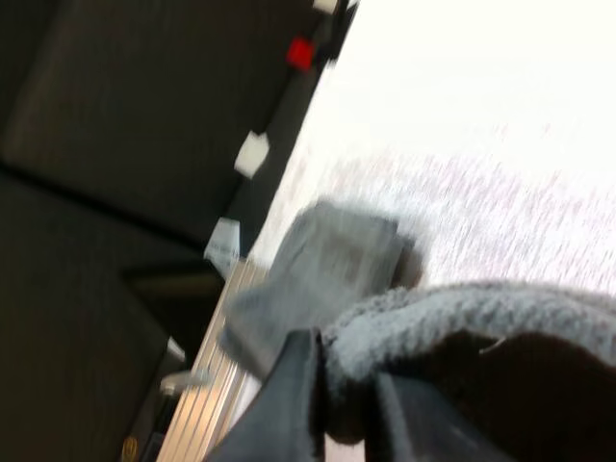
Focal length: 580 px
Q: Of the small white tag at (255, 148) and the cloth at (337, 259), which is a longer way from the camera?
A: The small white tag is the more distant one.
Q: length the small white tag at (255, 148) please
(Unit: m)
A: My estimate is 0.088m.
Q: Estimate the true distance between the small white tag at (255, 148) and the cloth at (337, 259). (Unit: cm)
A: It's about 74.9cm.
